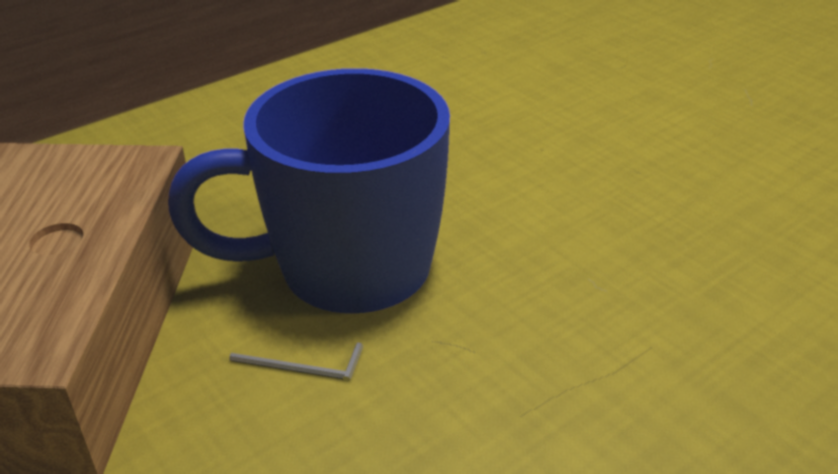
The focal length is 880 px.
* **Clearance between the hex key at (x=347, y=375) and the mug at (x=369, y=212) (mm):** 19
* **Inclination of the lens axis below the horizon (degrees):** 38
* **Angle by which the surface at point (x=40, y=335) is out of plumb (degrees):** 90
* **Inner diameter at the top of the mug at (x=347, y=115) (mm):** 70
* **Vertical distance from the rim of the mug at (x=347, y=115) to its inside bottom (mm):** 66
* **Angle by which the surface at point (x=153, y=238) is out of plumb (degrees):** 0
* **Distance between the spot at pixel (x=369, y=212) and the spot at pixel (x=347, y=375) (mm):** 62
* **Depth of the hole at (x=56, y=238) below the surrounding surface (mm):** 3
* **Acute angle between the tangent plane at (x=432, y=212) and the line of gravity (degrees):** 5
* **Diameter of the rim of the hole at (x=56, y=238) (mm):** 19
